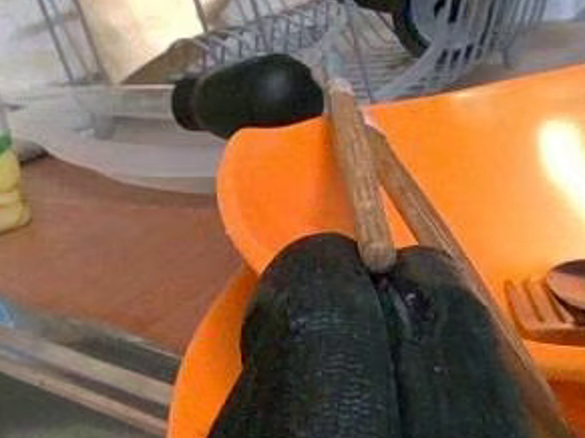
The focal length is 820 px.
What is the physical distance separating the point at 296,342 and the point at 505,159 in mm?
208

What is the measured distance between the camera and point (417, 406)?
66mm

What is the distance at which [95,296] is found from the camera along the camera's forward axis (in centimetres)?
32.1

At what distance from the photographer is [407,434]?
0.06 m

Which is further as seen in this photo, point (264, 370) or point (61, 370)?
point (61, 370)

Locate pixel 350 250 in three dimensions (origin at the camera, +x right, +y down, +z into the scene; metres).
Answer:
(0.007, 0.004, 0.101)

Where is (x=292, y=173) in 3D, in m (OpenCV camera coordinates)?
(0.000, -0.012, 0.219)

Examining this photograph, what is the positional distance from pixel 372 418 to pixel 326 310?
1.5cm

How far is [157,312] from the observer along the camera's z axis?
0.30m

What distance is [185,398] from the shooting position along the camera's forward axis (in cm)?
19.4

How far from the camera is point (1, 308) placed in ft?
1.02

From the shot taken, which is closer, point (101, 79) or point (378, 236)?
point (378, 236)

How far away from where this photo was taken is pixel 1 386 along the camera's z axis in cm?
27.4

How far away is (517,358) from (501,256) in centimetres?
17.8

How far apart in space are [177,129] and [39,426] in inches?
8.25

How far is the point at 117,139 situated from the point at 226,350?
259mm

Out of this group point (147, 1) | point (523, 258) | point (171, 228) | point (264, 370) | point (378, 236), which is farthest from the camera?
point (147, 1)

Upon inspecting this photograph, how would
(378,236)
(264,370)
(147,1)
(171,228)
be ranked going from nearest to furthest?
(264,370) → (378,236) → (171,228) → (147,1)

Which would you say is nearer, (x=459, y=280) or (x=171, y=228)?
(x=459, y=280)

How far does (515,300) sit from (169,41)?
1.023 feet

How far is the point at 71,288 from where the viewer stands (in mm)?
332

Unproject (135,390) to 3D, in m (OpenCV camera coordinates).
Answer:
(-0.048, 0.052, 0.247)

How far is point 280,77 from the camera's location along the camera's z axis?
14.77 inches
